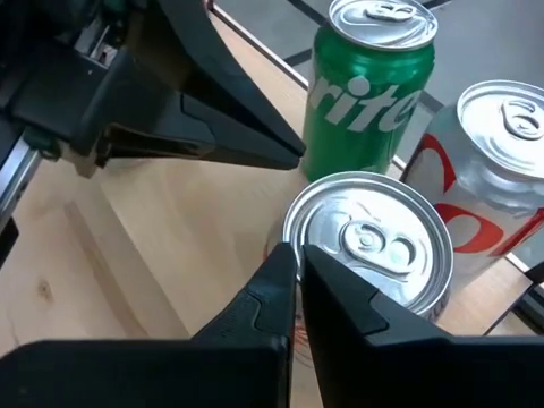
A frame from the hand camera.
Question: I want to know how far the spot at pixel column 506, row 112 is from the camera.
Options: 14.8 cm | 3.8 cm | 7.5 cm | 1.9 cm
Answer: 14.8 cm

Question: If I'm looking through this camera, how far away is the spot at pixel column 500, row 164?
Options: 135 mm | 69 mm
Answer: 135 mm

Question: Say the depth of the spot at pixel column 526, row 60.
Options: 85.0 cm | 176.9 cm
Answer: 176.9 cm

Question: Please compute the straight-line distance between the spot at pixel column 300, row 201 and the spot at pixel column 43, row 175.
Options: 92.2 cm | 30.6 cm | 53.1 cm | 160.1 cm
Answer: 30.6 cm

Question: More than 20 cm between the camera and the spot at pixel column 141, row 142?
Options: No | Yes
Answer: No

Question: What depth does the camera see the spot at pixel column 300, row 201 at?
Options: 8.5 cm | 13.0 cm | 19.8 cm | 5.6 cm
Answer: 13.0 cm

